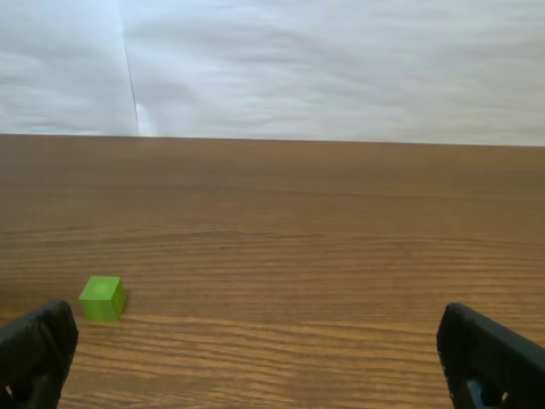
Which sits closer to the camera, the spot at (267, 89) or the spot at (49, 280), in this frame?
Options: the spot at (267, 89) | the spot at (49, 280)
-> the spot at (49, 280)
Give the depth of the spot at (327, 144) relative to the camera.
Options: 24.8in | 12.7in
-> 24.8in
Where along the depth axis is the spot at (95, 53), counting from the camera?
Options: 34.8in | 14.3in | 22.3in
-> 22.3in
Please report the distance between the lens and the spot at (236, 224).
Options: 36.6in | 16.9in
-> 16.9in
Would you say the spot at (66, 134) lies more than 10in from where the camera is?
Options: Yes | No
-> Yes
